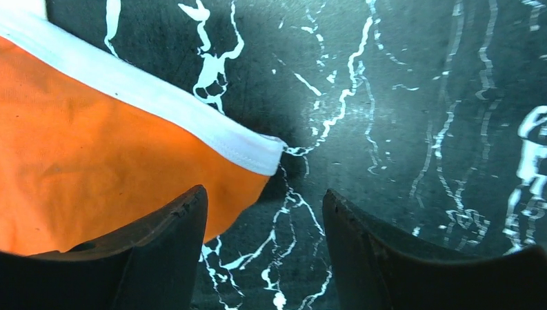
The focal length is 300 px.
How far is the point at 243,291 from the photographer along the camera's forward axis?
20.1 cm

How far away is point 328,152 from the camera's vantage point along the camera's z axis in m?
0.17

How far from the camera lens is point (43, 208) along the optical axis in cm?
12.9

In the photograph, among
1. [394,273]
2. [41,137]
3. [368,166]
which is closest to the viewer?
[394,273]

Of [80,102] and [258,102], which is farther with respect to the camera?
[258,102]

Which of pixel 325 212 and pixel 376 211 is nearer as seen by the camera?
pixel 325 212

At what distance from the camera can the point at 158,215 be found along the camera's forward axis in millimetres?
102

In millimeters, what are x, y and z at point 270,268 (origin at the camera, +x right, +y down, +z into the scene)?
(-2, 75, 196)

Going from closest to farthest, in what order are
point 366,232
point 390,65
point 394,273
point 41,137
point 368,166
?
point 394,273
point 366,232
point 41,137
point 390,65
point 368,166

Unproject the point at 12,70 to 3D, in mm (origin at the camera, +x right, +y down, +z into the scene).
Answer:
(-100, -33, 112)

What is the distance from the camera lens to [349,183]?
17.7 cm

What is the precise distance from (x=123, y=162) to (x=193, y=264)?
57 millimetres

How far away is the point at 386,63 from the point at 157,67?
4.45 inches

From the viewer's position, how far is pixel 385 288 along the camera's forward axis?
6.9 cm

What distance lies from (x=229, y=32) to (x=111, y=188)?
3.60 inches

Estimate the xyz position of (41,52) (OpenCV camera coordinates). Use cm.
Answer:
(-9.7, -4.3, 12.1)

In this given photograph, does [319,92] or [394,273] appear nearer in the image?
[394,273]

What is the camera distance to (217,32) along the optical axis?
13.8 cm

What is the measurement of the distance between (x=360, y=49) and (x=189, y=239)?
118 mm

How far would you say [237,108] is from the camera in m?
0.15

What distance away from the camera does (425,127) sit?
168 millimetres

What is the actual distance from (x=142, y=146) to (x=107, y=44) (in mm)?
49

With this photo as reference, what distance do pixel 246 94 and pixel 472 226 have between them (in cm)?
17.4
